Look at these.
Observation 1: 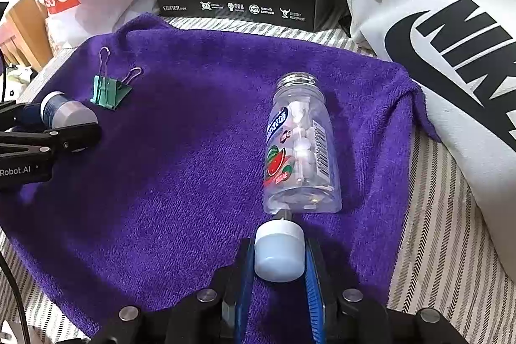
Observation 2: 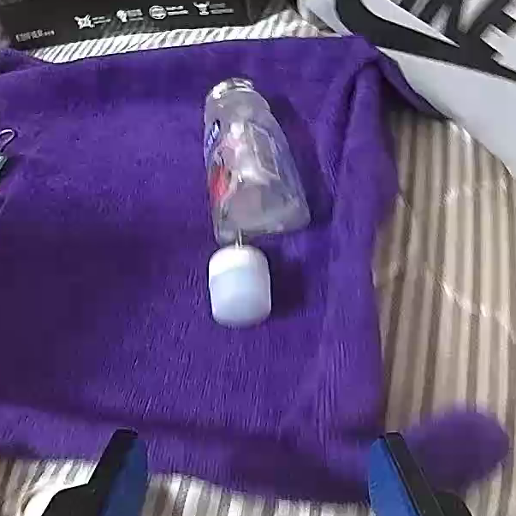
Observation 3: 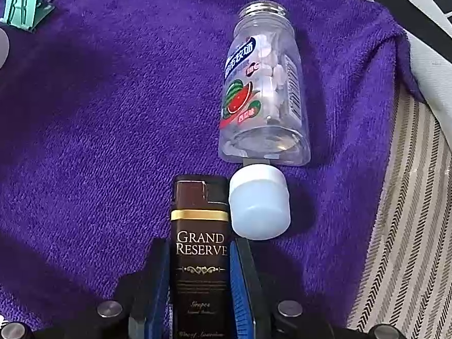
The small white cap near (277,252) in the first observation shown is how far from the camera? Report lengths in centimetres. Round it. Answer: About 10 centimeters
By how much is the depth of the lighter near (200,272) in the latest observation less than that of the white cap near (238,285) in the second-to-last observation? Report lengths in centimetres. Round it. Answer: 8 centimeters
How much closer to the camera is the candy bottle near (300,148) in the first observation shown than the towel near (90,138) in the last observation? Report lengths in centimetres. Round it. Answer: 4 centimeters
